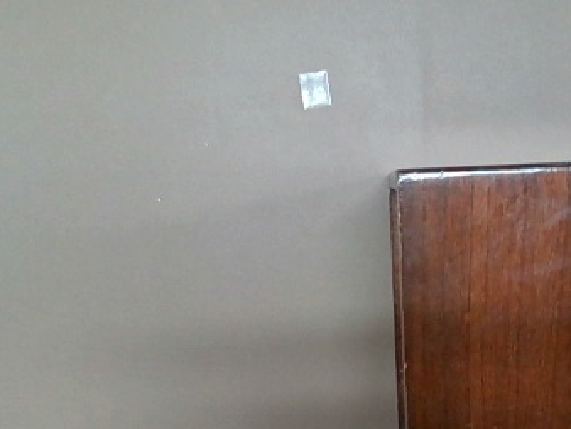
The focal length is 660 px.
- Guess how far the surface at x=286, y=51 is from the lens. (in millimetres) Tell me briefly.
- The surface at x=286, y=51 lies at roughly 577 mm from the camera.
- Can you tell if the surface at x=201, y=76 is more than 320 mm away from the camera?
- Yes
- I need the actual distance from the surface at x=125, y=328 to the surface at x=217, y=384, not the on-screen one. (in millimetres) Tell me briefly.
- The distance from the surface at x=125, y=328 to the surface at x=217, y=384 is 96 mm.
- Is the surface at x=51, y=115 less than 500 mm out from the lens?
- No
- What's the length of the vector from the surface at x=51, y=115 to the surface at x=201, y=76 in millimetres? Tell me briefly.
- The Euclidean distance from the surface at x=51, y=115 to the surface at x=201, y=76 measures 135 mm.
